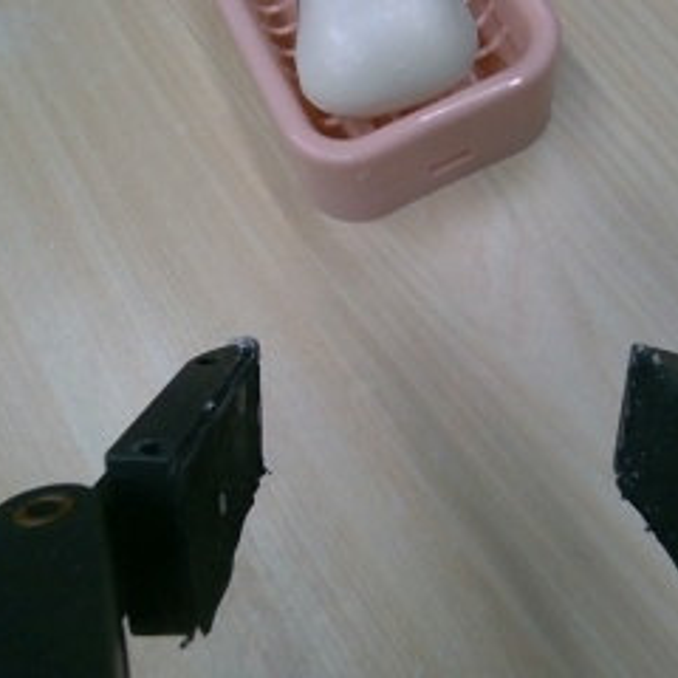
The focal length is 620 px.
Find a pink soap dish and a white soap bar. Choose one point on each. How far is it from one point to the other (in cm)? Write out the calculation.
Pink soap dish: pixel (371, 162), depth ≈ 17.1 cm
White soap bar: pixel (382, 49), depth ≈ 16.2 cm
Gap across the image ≈ 2.8 cm
Depth gap = 17.1 − 16.2 = 0.9 cm
Total distance = √(gap across the image² + depth gap²) = √(2.8² + 0.9²) = 2.9 cm
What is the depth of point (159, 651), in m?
0.172
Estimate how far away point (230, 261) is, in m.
0.199
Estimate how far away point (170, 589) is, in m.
0.070
